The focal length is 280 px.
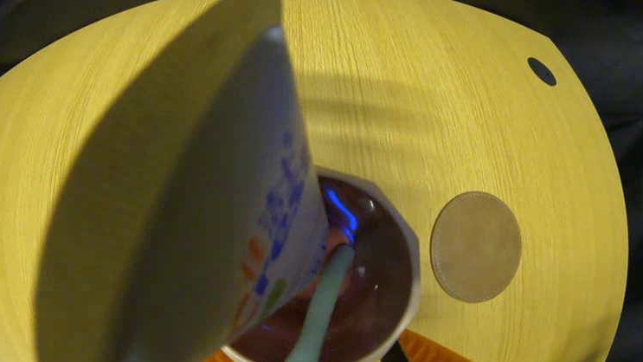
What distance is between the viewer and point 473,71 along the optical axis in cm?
33.2

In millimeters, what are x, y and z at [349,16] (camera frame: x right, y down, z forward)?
(38, -287, 349)

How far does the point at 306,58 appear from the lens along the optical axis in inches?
12.29

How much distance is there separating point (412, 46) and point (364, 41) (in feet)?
0.223

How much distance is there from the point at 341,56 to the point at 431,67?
0.120m

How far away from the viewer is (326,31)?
0.333m

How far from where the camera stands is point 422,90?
31.0 cm

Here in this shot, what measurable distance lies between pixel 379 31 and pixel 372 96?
0.145 meters

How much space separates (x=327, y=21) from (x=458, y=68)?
0.650 feet

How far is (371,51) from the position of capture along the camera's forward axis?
0.325 meters

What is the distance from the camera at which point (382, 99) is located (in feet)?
0.987

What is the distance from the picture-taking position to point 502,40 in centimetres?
36.9

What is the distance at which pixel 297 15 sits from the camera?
342 millimetres

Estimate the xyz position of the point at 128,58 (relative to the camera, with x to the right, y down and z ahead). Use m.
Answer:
(-0.295, -0.230, 0.311)

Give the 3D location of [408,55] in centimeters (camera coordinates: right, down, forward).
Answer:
(11.3, -19.6, 32.8)

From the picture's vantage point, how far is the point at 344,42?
0.328m
